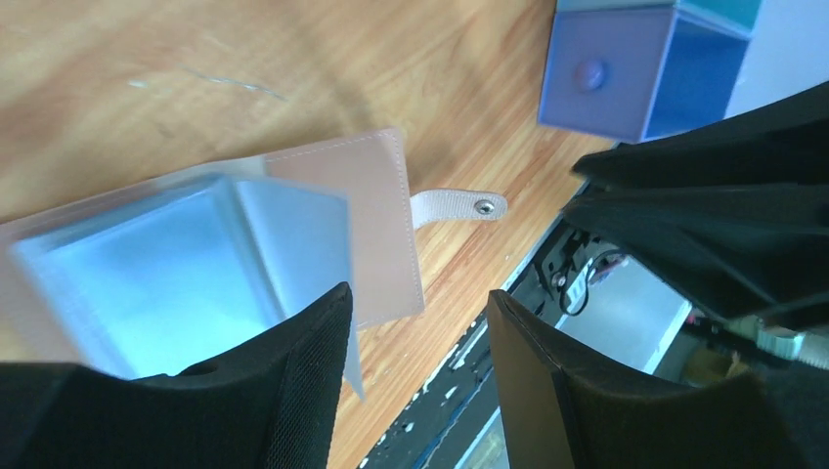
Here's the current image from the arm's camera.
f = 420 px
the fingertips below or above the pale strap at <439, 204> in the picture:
below
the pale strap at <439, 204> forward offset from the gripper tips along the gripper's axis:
7.6 cm
